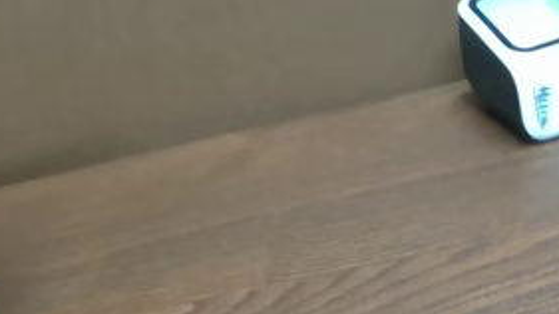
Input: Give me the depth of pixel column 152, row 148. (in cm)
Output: 65.7
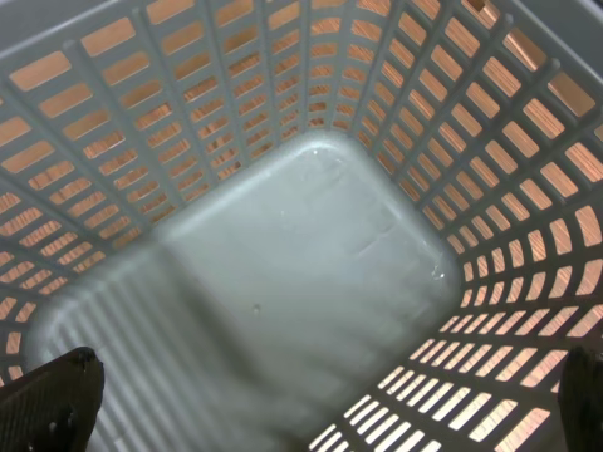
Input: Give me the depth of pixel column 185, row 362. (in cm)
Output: 36.2
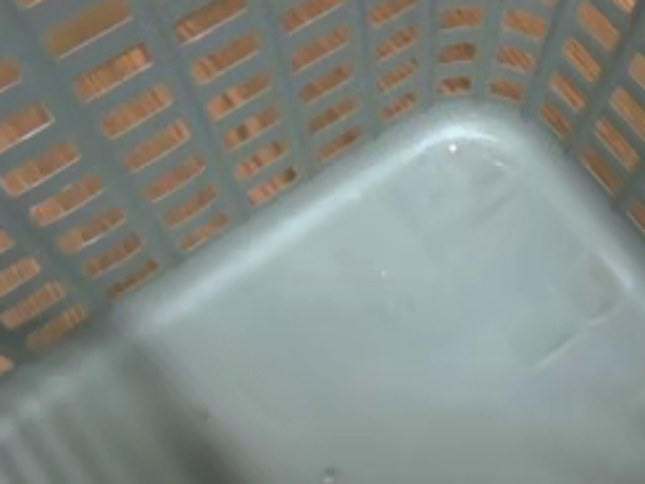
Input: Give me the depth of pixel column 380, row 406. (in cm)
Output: 38.1
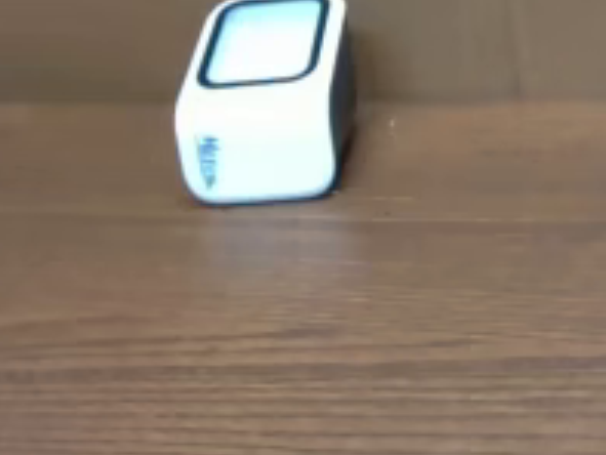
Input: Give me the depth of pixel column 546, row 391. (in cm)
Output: 39.2
